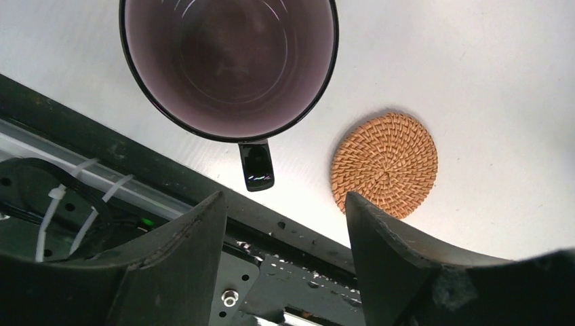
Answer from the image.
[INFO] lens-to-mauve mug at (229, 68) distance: 20.5cm
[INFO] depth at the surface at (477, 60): 24.3cm
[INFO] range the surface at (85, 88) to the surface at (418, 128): 25.3cm
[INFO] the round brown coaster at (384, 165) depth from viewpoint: 24.8cm
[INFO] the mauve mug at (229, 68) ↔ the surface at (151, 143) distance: 7.9cm
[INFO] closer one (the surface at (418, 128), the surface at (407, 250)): the surface at (407, 250)
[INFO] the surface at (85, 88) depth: 19.6cm
